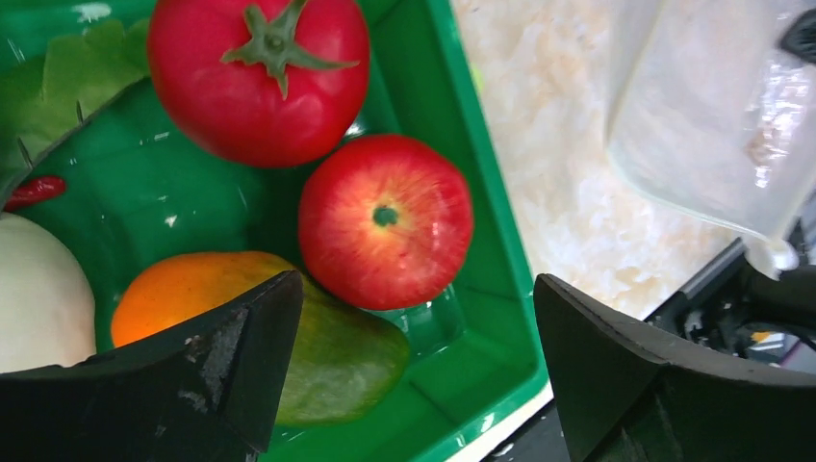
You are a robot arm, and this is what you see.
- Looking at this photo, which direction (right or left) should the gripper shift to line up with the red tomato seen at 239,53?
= left
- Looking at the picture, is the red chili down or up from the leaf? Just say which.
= down
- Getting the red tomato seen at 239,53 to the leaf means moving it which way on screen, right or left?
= left
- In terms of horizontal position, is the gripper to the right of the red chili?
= yes
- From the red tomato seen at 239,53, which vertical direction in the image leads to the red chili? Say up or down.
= down
